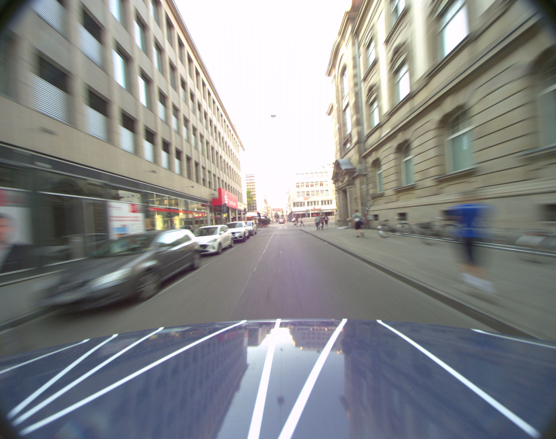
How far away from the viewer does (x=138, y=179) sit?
1078 centimetres

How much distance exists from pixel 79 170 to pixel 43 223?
2.43 metres

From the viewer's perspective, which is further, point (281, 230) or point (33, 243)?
point (281, 230)

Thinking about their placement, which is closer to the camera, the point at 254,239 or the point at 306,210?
the point at 254,239

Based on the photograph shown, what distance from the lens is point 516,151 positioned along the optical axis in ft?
20.3

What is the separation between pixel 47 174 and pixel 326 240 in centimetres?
1281

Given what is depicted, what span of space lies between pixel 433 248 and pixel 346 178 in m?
12.1

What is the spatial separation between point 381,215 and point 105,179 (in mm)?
16353

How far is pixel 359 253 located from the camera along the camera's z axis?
8013mm

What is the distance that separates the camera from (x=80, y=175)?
7670 mm

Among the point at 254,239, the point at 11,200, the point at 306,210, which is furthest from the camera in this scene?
the point at 306,210

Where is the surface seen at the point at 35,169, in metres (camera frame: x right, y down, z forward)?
(-7.84, -1.68, 6.27)

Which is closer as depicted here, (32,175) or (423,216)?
(32,175)

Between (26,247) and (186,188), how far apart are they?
11.0 m

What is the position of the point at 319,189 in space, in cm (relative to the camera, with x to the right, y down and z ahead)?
(1430, -1149, 6910)

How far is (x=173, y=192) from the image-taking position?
14.3 meters

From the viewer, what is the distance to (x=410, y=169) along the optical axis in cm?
1216

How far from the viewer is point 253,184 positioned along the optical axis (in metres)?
69.5

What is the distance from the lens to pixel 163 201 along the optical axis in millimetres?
14124

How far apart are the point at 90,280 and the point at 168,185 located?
11481 mm

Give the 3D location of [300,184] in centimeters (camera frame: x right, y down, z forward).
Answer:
(767, -1310, 6918)

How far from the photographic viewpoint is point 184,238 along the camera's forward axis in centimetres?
649

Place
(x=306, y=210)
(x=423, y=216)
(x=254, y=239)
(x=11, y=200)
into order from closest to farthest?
(x=11, y=200) < (x=423, y=216) < (x=254, y=239) < (x=306, y=210)
